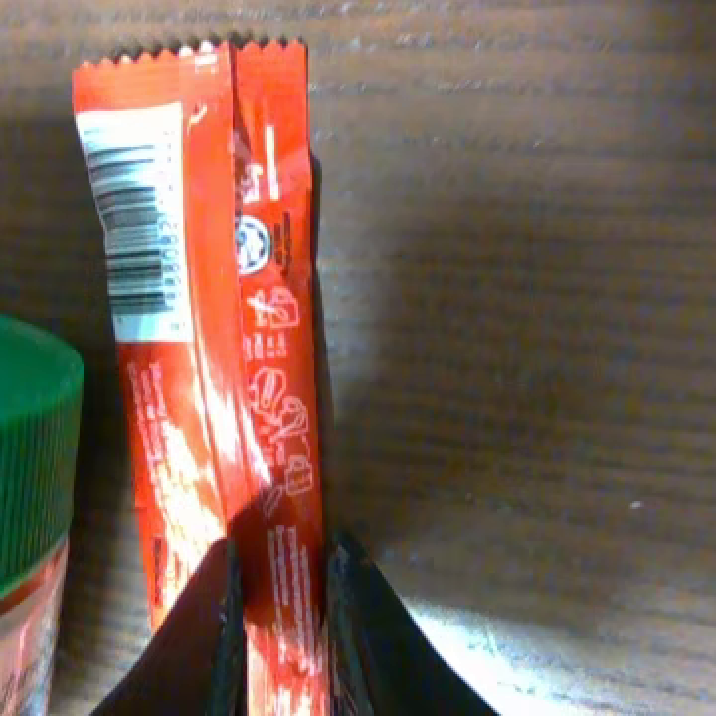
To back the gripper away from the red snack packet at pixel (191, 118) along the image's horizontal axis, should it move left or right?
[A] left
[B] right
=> B
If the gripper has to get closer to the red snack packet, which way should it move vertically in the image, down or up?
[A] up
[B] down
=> A
